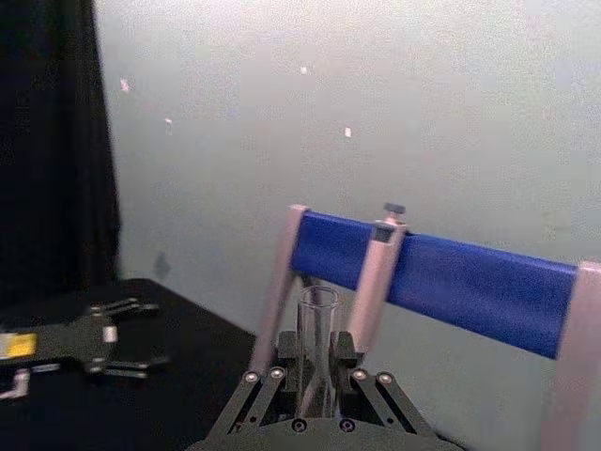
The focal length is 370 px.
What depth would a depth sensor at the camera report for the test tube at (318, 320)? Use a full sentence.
Looking through the camera, the test tube at (318, 320) is about 0.141 m away.
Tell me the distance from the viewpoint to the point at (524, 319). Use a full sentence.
Measured from the camera, the point at (524, 319) is 0.272 m away.
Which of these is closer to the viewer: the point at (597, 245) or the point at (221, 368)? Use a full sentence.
Depth-wise, of the point at (597, 245) and the point at (221, 368), the nearer is the point at (597, 245).
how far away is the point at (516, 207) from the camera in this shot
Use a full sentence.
From the viewpoint of this photo, the point at (516, 207) is 0.373 m away.
